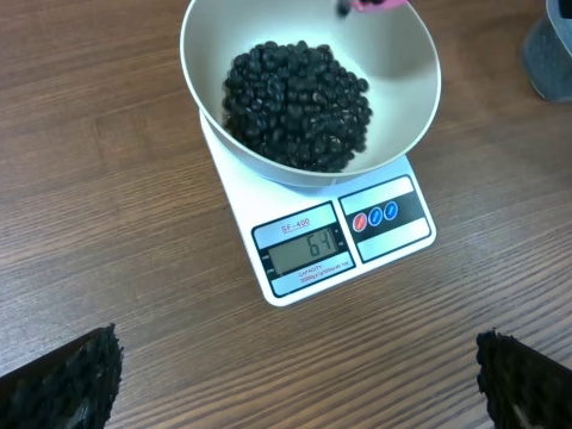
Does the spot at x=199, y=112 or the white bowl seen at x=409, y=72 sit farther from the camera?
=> spot at x=199, y=112
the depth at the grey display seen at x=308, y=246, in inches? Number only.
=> 11.5
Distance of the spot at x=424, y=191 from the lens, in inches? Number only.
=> 13.5
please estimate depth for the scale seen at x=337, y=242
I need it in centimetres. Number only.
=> 29.7
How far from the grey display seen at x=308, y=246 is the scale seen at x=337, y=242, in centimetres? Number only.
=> 2.4
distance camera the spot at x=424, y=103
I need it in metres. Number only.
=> 0.254
